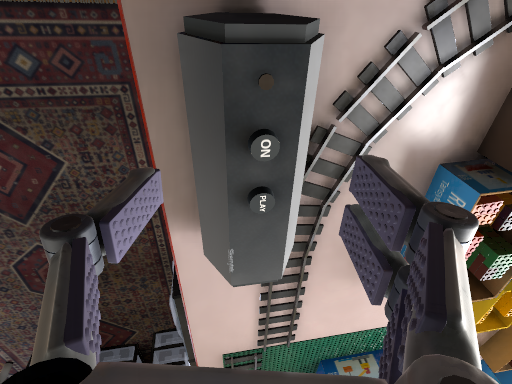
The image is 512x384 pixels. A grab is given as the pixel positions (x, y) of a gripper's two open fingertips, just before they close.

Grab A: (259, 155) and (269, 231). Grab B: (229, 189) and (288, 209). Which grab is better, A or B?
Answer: B

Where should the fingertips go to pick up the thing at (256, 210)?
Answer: [[231, 218], [292, 177]]

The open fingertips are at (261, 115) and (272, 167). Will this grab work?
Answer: Yes

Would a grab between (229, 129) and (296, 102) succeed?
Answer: No

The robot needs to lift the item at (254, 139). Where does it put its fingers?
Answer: [[232, 157], [294, 129]]

